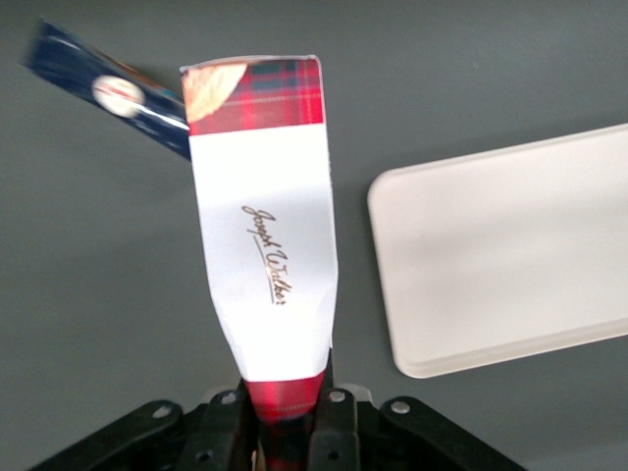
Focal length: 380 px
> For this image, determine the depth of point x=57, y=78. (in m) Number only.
0.272
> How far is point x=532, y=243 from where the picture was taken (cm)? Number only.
44.3
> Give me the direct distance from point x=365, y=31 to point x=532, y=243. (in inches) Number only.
11.9
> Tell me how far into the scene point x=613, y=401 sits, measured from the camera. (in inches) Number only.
19.2
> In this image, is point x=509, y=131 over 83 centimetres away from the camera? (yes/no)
No
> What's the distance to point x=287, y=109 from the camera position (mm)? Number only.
107
